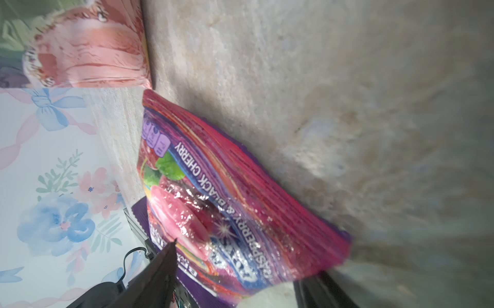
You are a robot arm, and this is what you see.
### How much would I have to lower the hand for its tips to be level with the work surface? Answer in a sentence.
The tips are 26 millimetres up.

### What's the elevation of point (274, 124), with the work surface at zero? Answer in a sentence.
Its height is 0 millimetres.

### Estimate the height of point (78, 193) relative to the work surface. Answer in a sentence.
It's 81 millimetres up.

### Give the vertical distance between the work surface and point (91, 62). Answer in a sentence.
It's 41 millimetres up.

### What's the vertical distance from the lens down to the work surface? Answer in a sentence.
It's 70 millimetres up.

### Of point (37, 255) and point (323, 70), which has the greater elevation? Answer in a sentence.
It's point (37, 255).

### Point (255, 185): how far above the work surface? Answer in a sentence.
It's 18 millimetres up.

